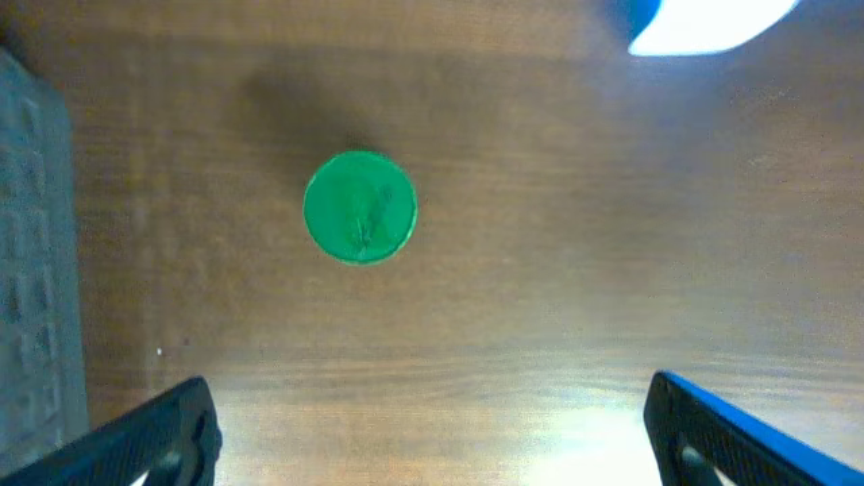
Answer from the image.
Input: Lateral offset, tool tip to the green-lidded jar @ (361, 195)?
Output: 4.2 cm left.
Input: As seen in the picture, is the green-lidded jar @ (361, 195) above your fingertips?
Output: Yes.
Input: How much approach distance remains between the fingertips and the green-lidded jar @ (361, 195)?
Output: About 17.1 cm.
